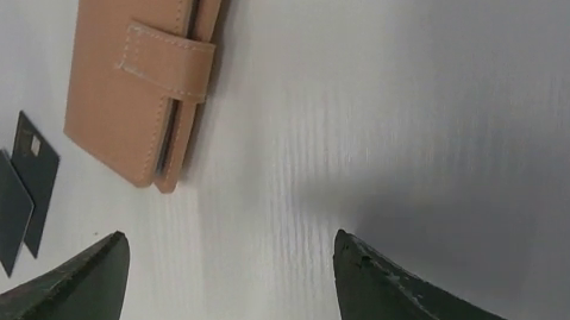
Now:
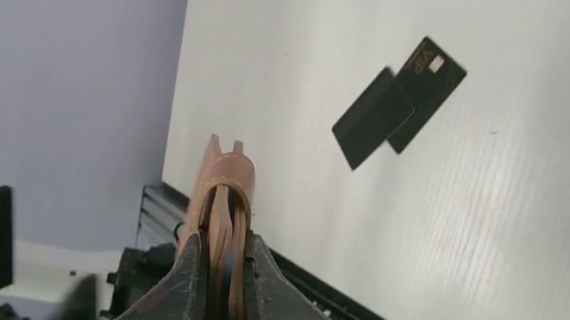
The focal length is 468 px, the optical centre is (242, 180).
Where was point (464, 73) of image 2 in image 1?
[58, 157]
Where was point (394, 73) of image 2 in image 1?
[9, 156]
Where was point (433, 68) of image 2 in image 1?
[34, 151]
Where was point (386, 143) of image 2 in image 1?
[23, 244]
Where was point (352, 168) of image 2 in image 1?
[8, 274]
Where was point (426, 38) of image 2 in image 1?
[21, 113]
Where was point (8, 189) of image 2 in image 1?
moved
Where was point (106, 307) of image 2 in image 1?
out of view
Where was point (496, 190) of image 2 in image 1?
hidden
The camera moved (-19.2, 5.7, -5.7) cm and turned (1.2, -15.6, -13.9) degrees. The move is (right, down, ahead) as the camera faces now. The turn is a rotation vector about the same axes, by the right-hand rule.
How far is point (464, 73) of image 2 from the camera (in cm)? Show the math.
Match in image 1: (58, 157)
Lens distortion: small
Without the rotation = (58, 157) rotated by (-1.2, 15.6, 13.9) degrees = (202, 142)
Disparity in x = 202 - 464 = -262 px
Pixels from centre = 202 - 242 = -40 px
Depth = (focal length × move right - pixels from centre × move ahead) / disparity = (468 × (-19.2) - (-40) × (-5.7)) / (-262) = (-8985.6 - 228) / (-262) = -9213.6 / (-262) = 35.2 cm
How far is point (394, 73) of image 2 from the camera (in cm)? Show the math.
Match in image 1: (9, 156)
Lens distortion: small
Without the rotation = (9, 156) rotated by (-1.2, 15.6, 13.9) degrees = (161, 132)
Disparity in x = 161 - 394 = -233 px
Pixels from centre = 161 - 242 = -81 px
Depth = (focal length × move right - pixels from centre × move ahead) / disparity = (468 × (-19.2) - (-81) × (-5.7)) / (-233) = (-8985.6 - 461.7) / (-233) = -9447.3 / (-233) = 40.5 cm
